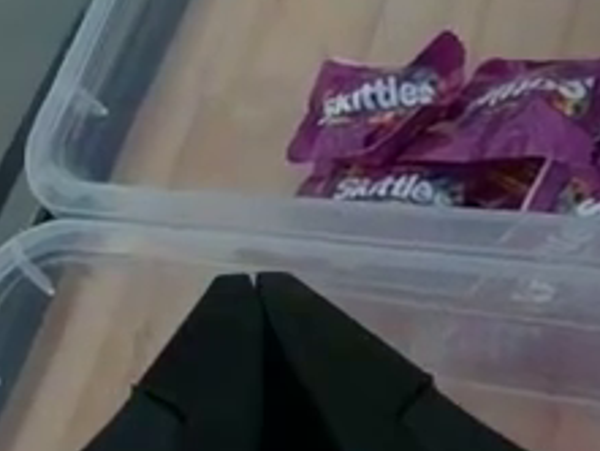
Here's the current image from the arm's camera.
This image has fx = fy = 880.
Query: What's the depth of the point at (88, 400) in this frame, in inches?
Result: 16.2in.
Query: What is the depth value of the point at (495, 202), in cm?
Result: Around 36.2cm.
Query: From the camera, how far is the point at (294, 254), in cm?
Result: Approximately 23.9cm.
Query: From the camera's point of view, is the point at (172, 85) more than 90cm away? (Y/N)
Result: N.
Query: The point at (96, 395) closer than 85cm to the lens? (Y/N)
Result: Y.
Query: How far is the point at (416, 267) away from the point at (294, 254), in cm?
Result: About 3.4cm.
